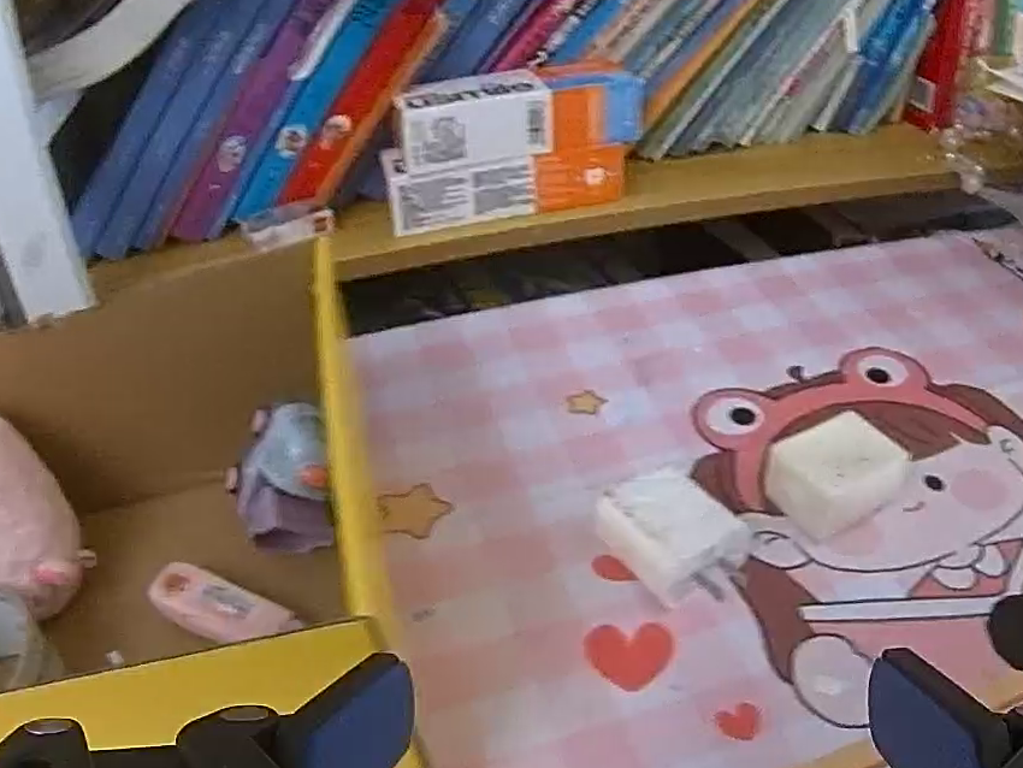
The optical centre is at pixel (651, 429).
Write the position of the white charger plug relative to the camera as x, y, z, in inches, using the axes x right, y down, z forward.
(0.4, 1.3, 14.1)
Give the 3D coordinates of the purple-grey toy relative to the camera origin, in inches, with the axis convention x right, y down, z forward.
(-5.8, 0.4, 13.8)
